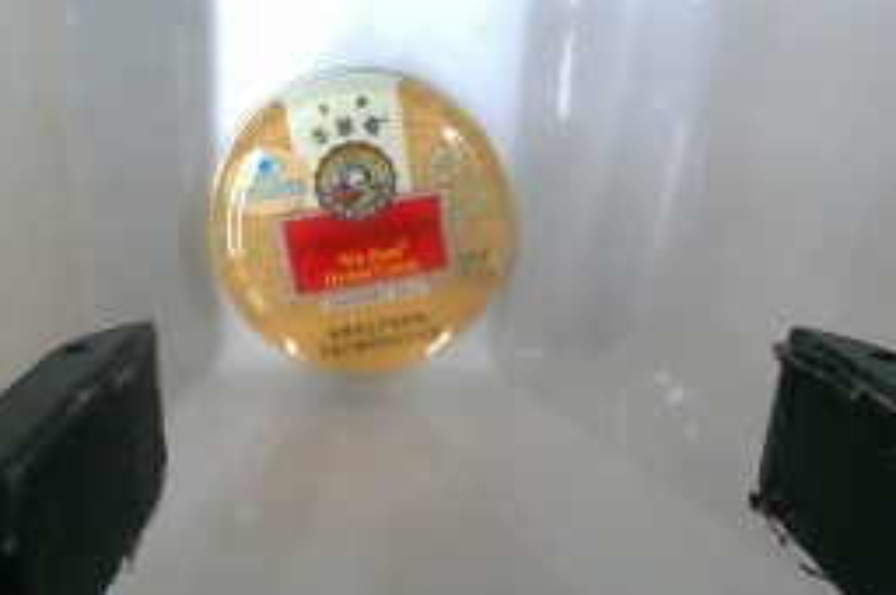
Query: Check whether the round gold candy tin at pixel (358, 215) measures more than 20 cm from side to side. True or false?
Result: False
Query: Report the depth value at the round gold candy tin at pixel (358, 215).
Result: 0.198 m
